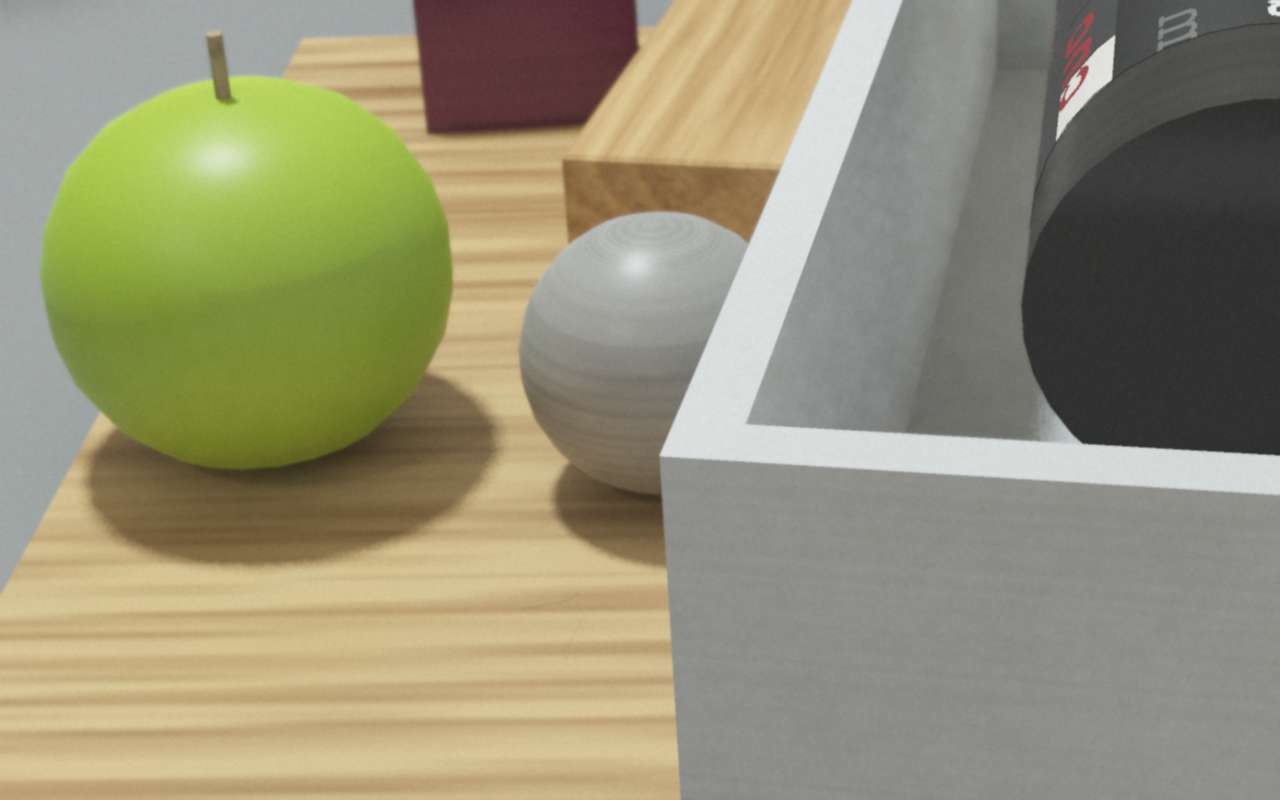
depth from camera for the ball near column 624, row 338
(Unit: inches) Leave out the unit. -> 13.2
What's the camera's distance to the spot at column 95, row 755, in inches? Leave out the unit. -> 12.2
How far off is the spot at column 457, row 91 from whoever took this picture, in inches? Leave out the unit. -> 19.4
what is distance of the spot at column 289, row 308 to the camera
(Unit: inches) Leave out the unit. -> 13.4
Is the spot at column 293, row 245 or the spot at column 710, row 669 the nearer one? -> spot at column 710, row 669
Estimate how far the ball near column 624, row 338 lies from the spot at column 457, row 91 in the physical scene. (Unit: inches) Leave out the unit. -> 6.7
